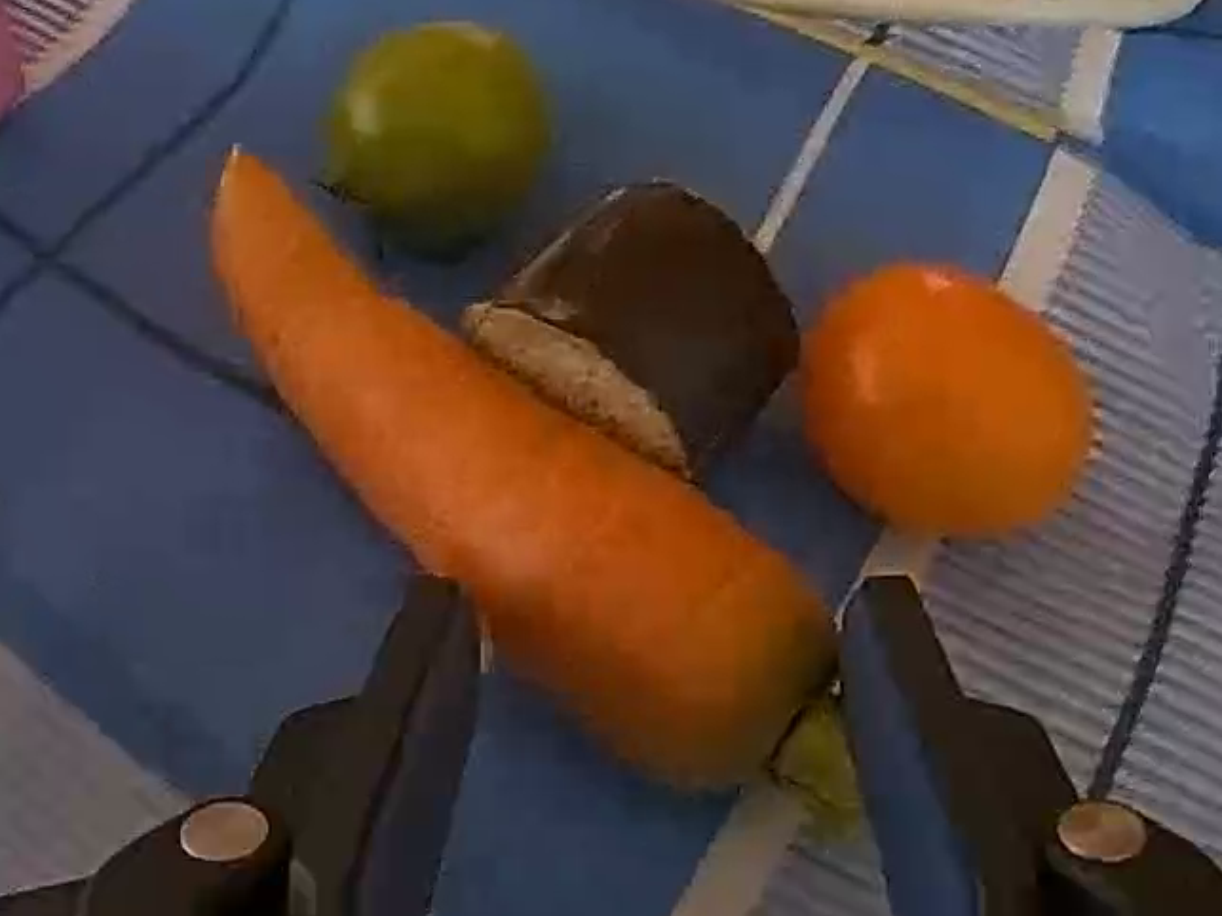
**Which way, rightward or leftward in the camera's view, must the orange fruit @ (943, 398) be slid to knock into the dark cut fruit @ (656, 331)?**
leftward

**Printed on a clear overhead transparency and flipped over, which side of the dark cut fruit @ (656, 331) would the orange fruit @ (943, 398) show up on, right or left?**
left

